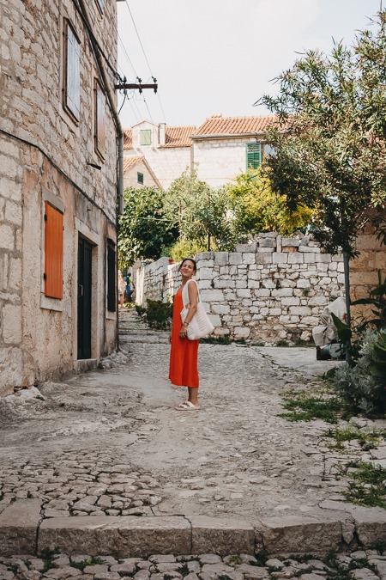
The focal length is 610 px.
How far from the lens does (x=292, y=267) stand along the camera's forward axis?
16.0 meters

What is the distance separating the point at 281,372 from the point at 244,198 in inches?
476

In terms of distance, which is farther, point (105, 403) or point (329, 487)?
point (105, 403)

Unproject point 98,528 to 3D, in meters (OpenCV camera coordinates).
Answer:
(-0.48, 1.21, 3.12)

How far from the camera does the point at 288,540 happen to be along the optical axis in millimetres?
3160

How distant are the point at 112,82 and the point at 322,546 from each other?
11419mm

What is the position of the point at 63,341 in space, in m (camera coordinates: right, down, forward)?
(-1.76, 0.70, 8.28)

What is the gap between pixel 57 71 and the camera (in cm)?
807

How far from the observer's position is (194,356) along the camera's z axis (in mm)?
6730

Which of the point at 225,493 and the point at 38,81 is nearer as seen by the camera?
the point at 225,493

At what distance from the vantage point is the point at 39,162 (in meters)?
7.07

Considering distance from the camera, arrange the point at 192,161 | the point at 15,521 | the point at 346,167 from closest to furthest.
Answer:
the point at 15,521 < the point at 346,167 < the point at 192,161

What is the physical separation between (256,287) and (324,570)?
13.1m

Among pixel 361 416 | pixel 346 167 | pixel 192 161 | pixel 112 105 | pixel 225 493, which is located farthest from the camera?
pixel 192 161

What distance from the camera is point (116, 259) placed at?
13.0 meters

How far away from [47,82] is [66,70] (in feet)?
3.29

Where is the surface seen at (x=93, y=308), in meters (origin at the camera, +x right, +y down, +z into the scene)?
(-1.71, 0.31, 10.46)

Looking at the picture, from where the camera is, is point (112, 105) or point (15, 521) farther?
point (112, 105)

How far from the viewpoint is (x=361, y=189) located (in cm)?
762

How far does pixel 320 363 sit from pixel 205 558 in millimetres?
8572

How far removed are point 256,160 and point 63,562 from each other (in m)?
29.3

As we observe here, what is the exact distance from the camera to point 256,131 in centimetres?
3161

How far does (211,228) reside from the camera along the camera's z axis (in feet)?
65.0
